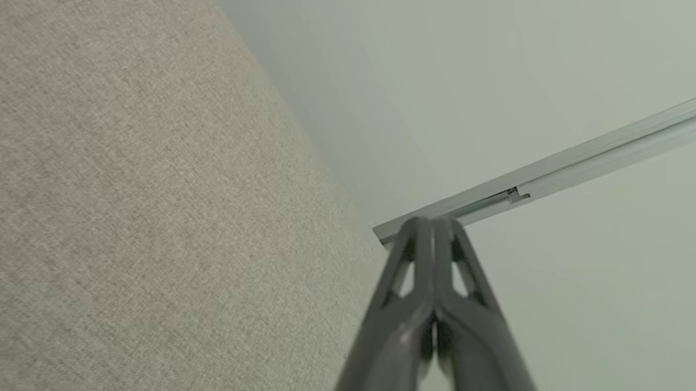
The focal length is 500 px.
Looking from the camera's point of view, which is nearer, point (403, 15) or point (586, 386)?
point (403, 15)

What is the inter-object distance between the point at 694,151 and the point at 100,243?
27.17 inches

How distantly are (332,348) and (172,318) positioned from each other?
0.115m

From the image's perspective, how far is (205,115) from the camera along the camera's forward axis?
286 mm

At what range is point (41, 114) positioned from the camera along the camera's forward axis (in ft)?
0.662

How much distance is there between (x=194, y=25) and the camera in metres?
0.311

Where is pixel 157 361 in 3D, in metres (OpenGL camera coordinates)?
(-0.071, -0.063, -0.208)

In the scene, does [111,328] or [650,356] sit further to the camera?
[650,356]

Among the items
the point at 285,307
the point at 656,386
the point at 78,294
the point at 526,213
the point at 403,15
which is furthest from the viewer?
the point at 656,386

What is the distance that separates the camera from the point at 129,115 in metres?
0.237

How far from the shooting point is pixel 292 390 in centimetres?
26.4

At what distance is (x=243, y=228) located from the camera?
0.910 feet

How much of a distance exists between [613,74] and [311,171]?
1.421 ft

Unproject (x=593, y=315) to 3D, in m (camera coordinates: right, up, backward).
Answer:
(0.399, -0.199, -0.769)

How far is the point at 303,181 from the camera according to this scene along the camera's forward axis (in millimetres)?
354

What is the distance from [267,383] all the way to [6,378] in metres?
0.112

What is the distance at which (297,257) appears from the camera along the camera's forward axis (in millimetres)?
310

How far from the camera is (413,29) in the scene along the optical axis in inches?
23.99

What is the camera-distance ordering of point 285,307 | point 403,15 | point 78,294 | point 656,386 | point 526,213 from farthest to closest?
point 656,386, point 526,213, point 403,15, point 285,307, point 78,294

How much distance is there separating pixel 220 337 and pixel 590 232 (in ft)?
2.041

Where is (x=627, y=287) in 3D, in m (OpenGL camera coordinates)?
(0.438, -0.150, -0.731)

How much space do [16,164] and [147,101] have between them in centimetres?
7.4

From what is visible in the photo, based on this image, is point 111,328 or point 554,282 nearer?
point 111,328
